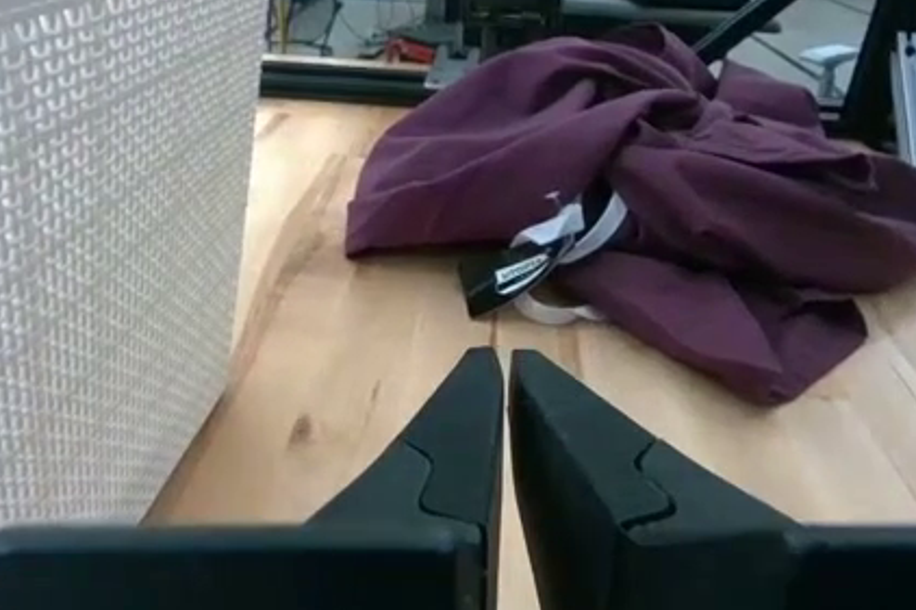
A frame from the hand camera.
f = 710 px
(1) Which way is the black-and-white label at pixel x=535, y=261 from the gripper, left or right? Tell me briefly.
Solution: Right, no doubt.
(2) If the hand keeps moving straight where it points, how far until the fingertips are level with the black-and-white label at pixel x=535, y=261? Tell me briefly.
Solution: Approximately 31.0 centimetres.
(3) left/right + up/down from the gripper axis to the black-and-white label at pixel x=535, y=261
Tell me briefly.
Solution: Move 4.6 centimetres right and 9.5 centimetres down.
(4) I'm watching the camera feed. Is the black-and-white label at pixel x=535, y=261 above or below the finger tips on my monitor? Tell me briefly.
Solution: The black-and-white label at pixel x=535, y=261 appears above the finger tips in the image.
